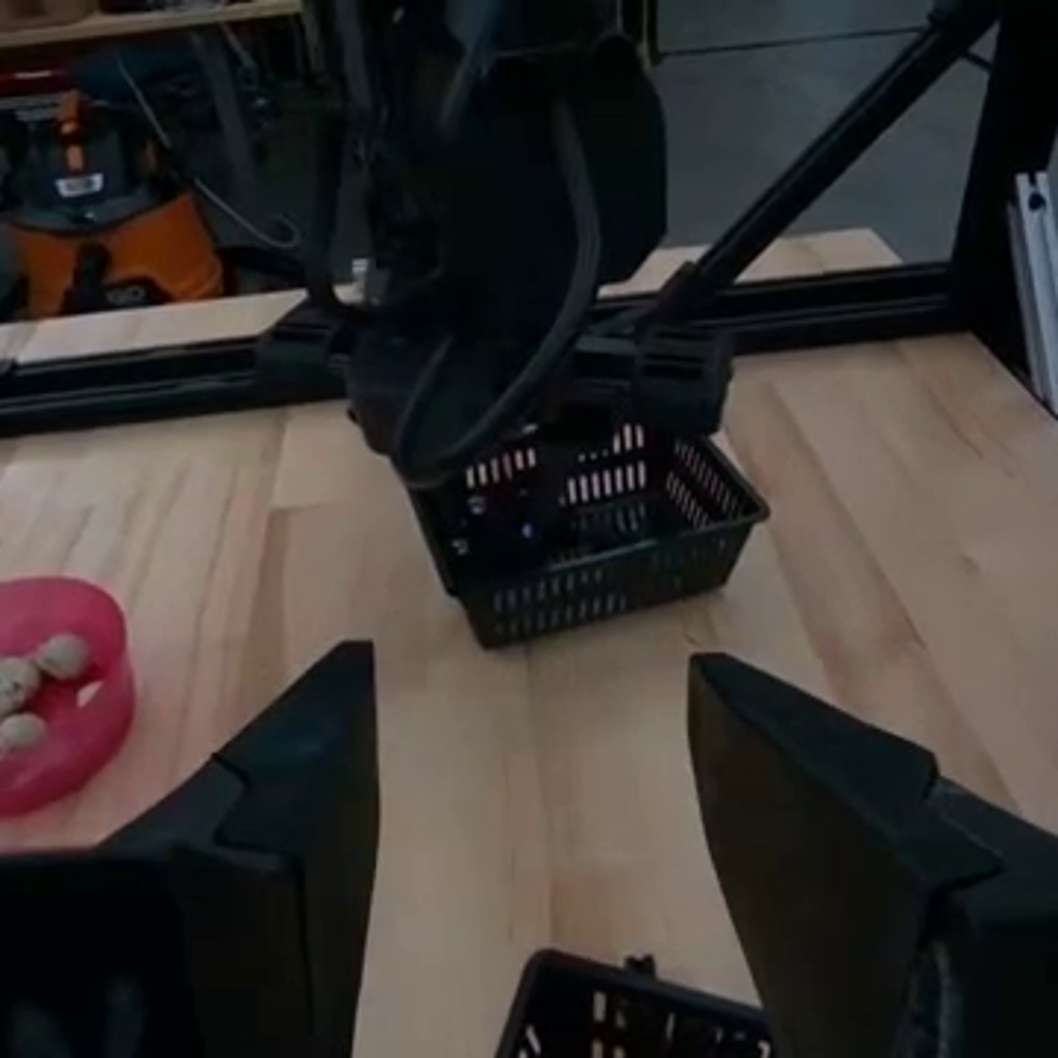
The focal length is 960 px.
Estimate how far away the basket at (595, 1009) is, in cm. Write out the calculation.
Real size ≈ 6.8 cm
Edge pixels: (515, 1003), (736, 1003)
Size in pixels = 736 - 515 = 221 px
Distance from the camera = focal length * real size / size in pixels = 960 * 6.8 / 221 = 29.5 cm
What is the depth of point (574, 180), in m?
0.244
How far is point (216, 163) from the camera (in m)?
2.988
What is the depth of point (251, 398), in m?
0.651
